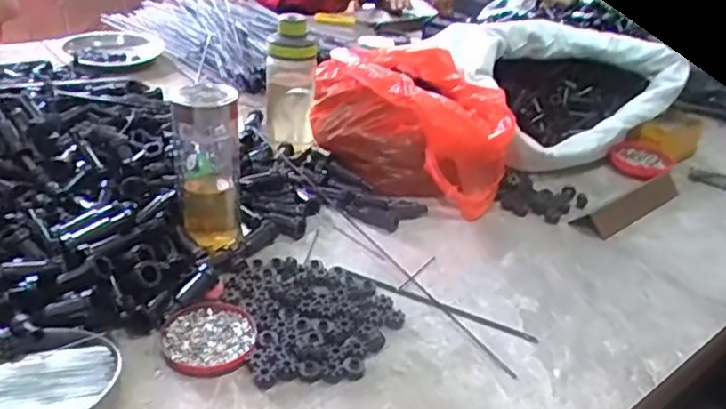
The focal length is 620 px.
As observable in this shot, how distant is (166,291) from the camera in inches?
22.92

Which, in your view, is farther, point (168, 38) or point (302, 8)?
point (302, 8)

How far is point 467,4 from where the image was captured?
1.663 meters

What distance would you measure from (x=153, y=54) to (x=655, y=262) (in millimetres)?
918

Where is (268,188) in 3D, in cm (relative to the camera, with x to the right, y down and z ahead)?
(-11.5, -1.9, 75.1)

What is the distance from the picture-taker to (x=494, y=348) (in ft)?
1.896

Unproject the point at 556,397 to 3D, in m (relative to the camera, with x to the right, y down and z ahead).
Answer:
(0.164, 0.164, 0.525)

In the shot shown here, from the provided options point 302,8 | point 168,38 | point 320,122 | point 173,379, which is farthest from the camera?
point 302,8

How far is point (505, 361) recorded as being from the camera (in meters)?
0.562

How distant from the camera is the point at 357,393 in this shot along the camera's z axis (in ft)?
1.688

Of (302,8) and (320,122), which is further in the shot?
(302,8)

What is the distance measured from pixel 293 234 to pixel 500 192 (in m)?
0.292

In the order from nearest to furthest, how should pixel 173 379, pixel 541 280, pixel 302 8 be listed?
1. pixel 173 379
2. pixel 541 280
3. pixel 302 8

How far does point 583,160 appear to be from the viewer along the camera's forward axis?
0.900 meters

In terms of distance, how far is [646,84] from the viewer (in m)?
0.993

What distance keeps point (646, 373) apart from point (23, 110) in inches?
29.09

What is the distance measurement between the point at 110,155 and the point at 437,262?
16.32 inches

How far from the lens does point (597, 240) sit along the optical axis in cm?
75.4

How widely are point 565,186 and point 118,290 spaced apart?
1.951ft

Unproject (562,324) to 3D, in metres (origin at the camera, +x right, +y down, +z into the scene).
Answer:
(0.198, 0.119, 0.616)

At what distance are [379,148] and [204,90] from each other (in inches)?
10.34

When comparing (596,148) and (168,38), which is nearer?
(596,148)

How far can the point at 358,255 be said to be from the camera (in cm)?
68.7
